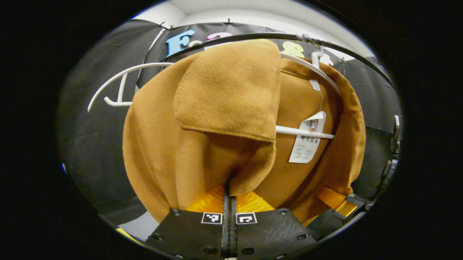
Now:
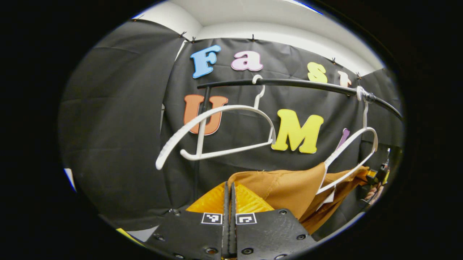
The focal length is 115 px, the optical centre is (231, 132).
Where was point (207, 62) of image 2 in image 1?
[180, 44]
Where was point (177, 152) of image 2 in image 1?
hidden
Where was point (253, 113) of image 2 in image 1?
hidden
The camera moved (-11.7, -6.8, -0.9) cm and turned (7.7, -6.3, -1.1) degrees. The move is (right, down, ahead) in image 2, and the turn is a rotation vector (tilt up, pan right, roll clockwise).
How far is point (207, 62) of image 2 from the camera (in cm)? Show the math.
Match in image 1: (180, 44)
Lens distortion: too large to triangulate
Depth ~ 68.0 cm
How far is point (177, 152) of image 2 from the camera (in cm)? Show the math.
Match in image 1: hidden, so can't triangulate
Depth ~ 74.0 cm
